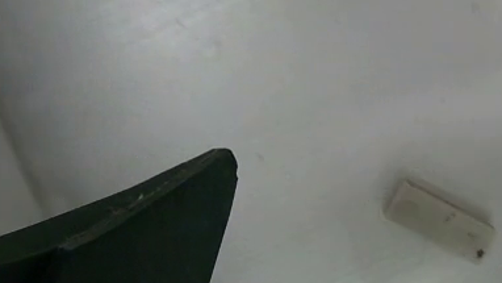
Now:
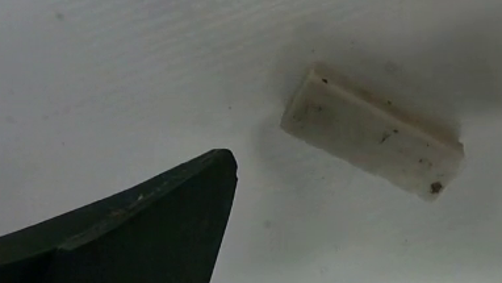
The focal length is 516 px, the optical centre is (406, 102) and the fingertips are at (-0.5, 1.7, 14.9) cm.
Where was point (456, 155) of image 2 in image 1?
[491, 231]
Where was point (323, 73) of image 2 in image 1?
[410, 182]
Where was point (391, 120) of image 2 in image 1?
[450, 208]
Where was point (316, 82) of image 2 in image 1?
[407, 186]
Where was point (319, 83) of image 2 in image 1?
[409, 187]
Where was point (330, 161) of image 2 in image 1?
[413, 238]
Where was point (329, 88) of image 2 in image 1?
[414, 190]
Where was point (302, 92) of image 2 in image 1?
[399, 193]
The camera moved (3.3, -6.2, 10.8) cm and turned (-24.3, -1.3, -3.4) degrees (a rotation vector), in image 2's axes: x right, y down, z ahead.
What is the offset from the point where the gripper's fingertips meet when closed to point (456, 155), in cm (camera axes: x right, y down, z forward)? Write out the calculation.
In image 1: (491, 231)
Lens distortion: small
Corrected for the turn = (491, 231) rotated by (24.3, 1.3, 3.4) degrees = (501, 14)
Shift in y = 14 - 155 = -141 px
Pixels from centre = 14 - 102 = -88 px
Depth = (focal length × move down - pixels from centre × move ahead) / shift = (516 × (-6.2) - (-88) × 10.8) / (-141) = (-3199.2 - (-950.4)) / (-141) = -2248.8 / (-141) = 15.9 cm
Right of the camera = (x - centre x) × depth / focal length = (456 - 406) × 15.9 / 516 = 1.5 cm
Down from the camera = (y - centre y) × depth / focal length = (155 - 102) × 15.9 / 516 = 1.6 cm
Offset = (right, down, depth) - fingertips = (1.5, 1.6, 15.9) - (-0.5, 1.7, 14.9) = (2.0, -0.1, 1.0) cm
Between the fingers? maybe
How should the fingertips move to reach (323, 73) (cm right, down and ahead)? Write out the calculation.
In image 1: (410, 182)
Lens distortion: small
Corrected for the turn = (410, 182) rotated by (24.3, 1.3, 3.4) degrees = (424, -40)
Shift in y = -40 - 73 = -113 px
Pixels from centre = -40 - 102 = -142 px
Depth = (focal length × move down - pixels from centre × move ahead) / shift = (516 × (-6.2) - (-142) × 10.8) / (-113) = (-3199.2 - (-1533.6)) / (-113) = -1665.6 / (-113) = 14.7 cm
Right of the camera = (x - centre x) × depth / focal length = (323 - 406) × 14.7 / 516 = -2.4 cm
Down from the camera = (y - centre y) × depth / focal length = (73 - 102) × 14.7 / 516 = -0.8 cm
Offset = (right, down, depth) - fingertips = (-2.4, -0.8, 14.7) - (-0.5, 1.7, 14.9) = (-1.9, -2.5, -0.2) cm
Between the fingers? no
